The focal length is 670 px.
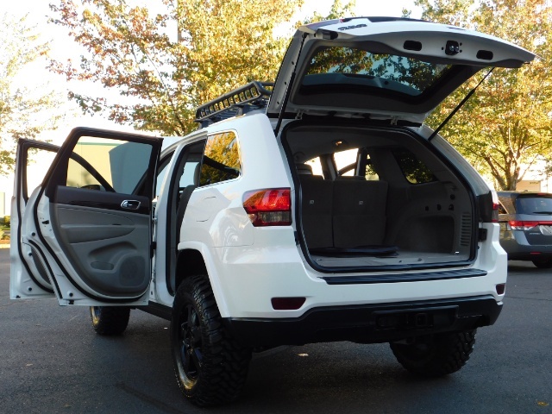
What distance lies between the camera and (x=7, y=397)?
14.8 feet

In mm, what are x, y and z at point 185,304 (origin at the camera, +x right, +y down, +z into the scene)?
(-582, 632, 4309)

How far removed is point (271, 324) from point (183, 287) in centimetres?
90

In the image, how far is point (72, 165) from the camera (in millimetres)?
5031

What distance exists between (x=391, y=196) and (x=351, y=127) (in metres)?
0.99

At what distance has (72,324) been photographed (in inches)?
289

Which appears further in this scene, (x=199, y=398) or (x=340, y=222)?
(x=340, y=222)

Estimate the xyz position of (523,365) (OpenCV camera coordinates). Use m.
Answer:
(1.95, 1.25, 5.27)

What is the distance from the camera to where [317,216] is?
527 cm

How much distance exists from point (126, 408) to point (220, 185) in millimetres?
1543

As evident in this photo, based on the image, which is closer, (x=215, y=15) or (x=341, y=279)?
(x=341, y=279)

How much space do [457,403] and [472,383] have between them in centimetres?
52

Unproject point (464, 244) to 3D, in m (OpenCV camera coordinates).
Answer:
(1.27, 0.25, 4.50)

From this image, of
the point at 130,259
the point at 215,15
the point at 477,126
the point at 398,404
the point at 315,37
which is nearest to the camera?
the point at 315,37

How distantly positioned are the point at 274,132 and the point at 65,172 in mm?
1795

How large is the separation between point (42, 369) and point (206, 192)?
86.2 inches

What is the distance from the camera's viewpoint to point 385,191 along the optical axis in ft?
17.6

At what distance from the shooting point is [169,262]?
506cm

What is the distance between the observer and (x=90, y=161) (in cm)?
529

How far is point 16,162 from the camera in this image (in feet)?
16.4

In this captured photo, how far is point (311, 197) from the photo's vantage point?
5234 millimetres

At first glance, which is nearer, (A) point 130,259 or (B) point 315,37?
(B) point 315,37

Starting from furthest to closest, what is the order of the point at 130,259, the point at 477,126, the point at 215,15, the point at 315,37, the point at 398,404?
the point at 477,126, the point at 215,15, the point at 130,259, the point at 398,404, the point at 315,37
